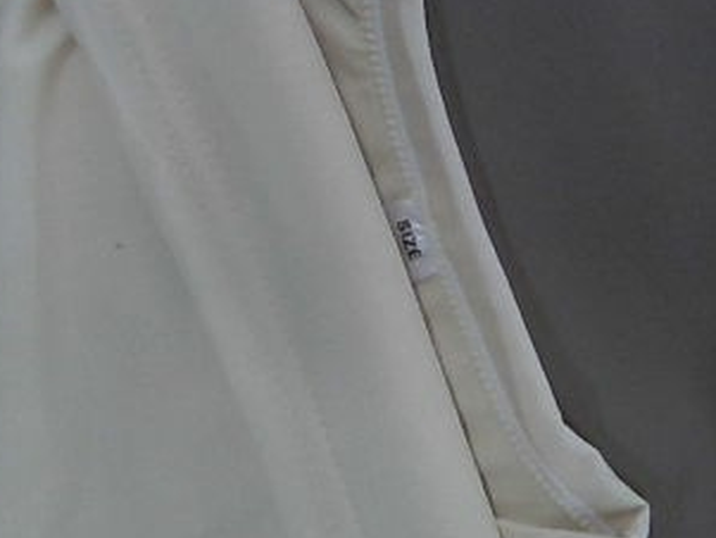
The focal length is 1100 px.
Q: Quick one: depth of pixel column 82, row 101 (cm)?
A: 29.5 centimeters, roughly.
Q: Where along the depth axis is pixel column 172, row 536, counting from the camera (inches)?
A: Somewhere near 11.7 inches.
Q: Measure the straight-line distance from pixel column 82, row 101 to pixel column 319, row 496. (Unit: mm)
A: It comes to 119 millimeters.
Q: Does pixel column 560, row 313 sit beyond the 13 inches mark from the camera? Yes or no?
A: no
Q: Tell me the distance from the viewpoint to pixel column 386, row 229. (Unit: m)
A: Depth: 0.261 meters.
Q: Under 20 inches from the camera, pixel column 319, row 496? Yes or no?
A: yes
